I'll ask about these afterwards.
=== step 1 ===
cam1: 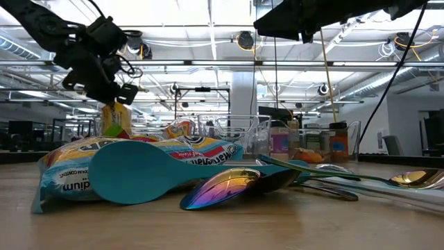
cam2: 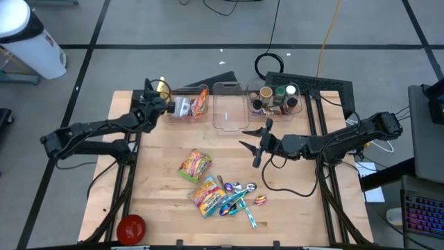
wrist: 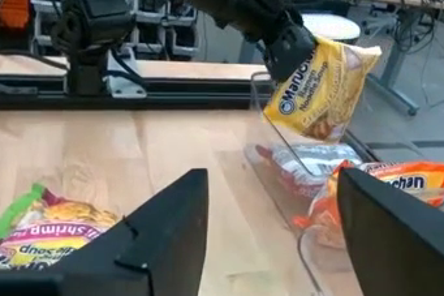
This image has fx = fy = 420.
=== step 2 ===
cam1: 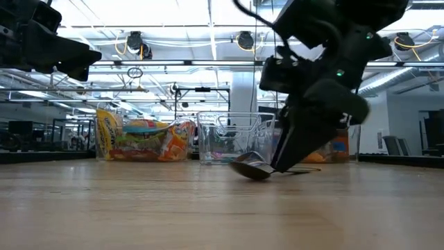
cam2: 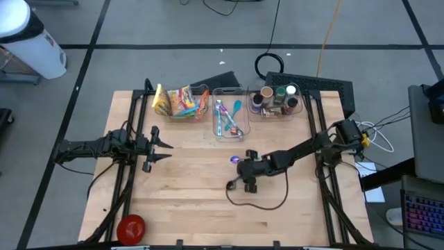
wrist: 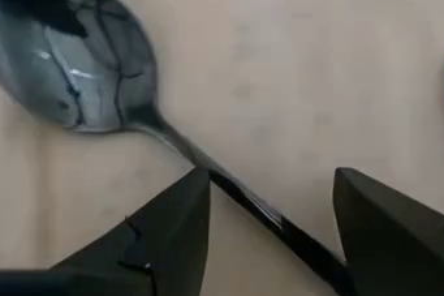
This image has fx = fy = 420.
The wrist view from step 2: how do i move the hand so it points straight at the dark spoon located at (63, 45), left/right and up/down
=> You'd go 54 mm left and 33 mm up.
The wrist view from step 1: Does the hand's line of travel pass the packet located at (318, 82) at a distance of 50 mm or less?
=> No
